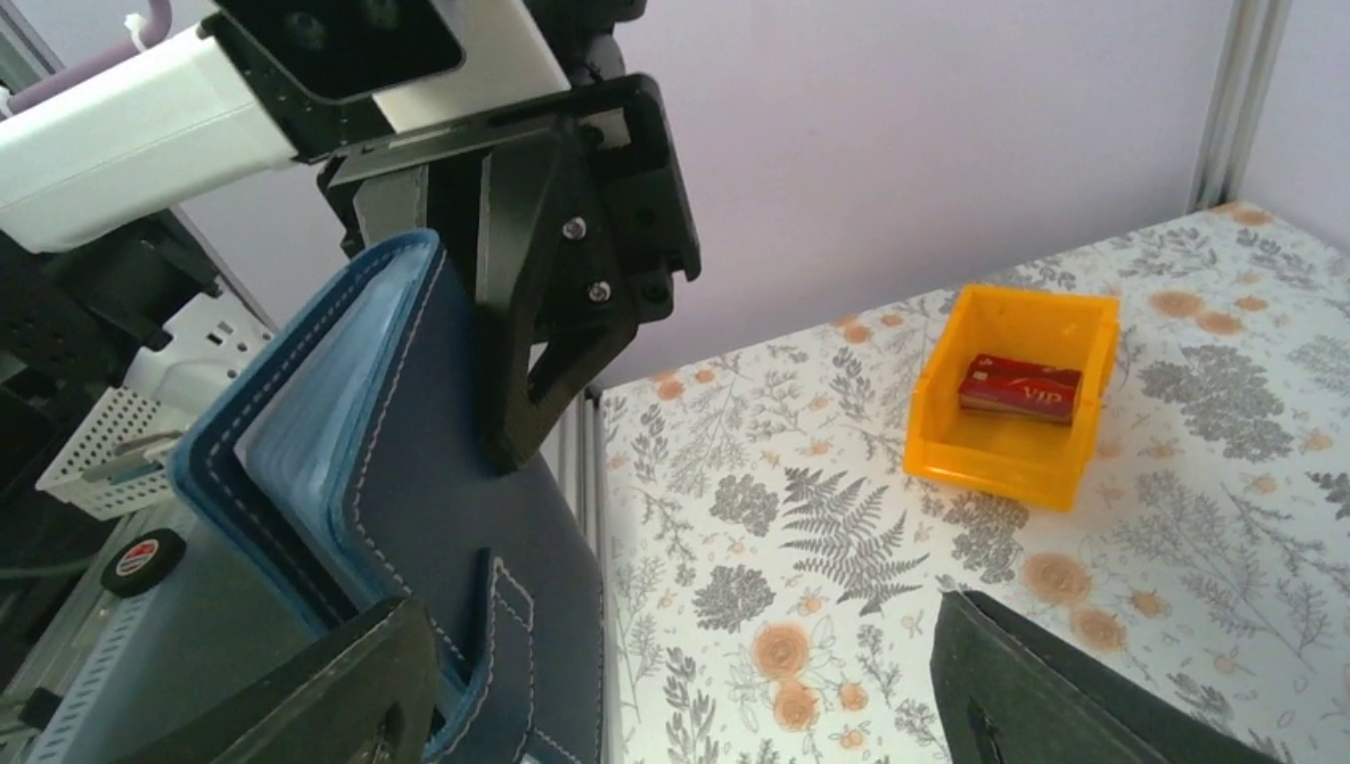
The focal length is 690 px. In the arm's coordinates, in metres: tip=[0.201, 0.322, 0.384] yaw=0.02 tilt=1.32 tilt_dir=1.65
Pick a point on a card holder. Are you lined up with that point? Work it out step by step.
Card holder: at (339, 476)
Spot straight below the gripper: below the picture
Error right in the picture ≈ -0.042 m
Error up in the picture ≈ 0.011 m
Picture right, in the arm's axes = (cos(yaw), sin(yaw)) = (cos(0.02), sin(0.02)) = (1.000, 0.020)
Picture up, in the arm's axes = (-sin(yaw), cos(yaw)) = (-0.020, 1.000)
Move = error right * picture right + error up * picture up = -0.042 * (1.000, 0.020) + 0.011 * (-0.020, 1.000) = (-0.042, 0.010) m
Goal = tip + move = (0.201, 0.322) + (-0.042, 0.010) = (0.159, 0.332) m
Length of the move = sqrt((-0.042)^2 + 0.010^2) = 0.043 m
Lined up (within 0.02 m)? 0.043 >= 0.02, so no
